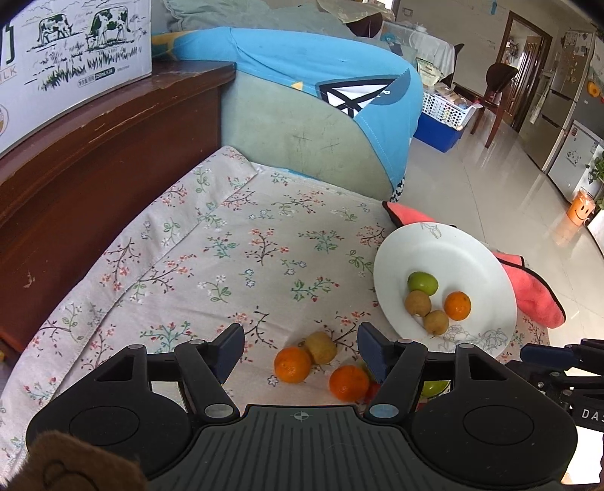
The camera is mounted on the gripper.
Q: open gripper how much for the brown fruit at (321,346)?
1. 50 mm
2. 30 mm
A: 2
Q: I need to know which of the brown fruit at (321,346) and the blue cloth at (321,68) is farther from the camera.
1. the brown fruit
2. the blue cloth
A: 2
Q: The dark wooden cabinet at (94,170) or the white plate at (453,257), which one's closer?
1. the dark wooden cabinet
2. the white plate
A: 1
